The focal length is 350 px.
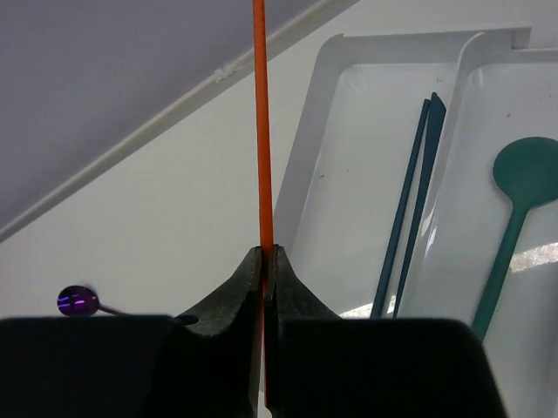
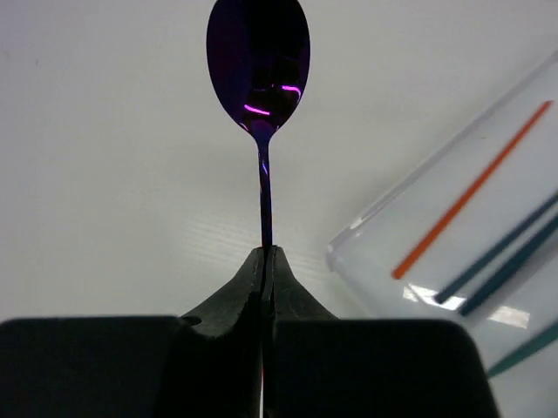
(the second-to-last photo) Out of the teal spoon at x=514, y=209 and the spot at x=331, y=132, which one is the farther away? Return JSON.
{"answer": "spot at x=331, y=132"}
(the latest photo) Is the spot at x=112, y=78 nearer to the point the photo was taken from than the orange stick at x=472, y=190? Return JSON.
{"answer": false}
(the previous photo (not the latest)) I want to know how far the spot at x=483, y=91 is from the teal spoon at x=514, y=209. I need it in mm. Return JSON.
{"answer_mm": 84}
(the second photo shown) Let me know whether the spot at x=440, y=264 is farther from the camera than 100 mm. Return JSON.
{"answer": true}
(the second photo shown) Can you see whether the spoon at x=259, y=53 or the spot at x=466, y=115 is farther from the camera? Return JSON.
{"answer": "spot at x=466, y=115"}
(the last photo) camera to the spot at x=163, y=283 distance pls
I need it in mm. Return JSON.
{"answer_mm": 305}
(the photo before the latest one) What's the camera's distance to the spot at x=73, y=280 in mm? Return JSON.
{"answer_mm": 446}
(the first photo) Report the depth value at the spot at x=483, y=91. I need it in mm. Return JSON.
{"answer_mm": 231}
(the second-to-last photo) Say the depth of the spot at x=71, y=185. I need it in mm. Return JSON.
{"answer_mm": 497}
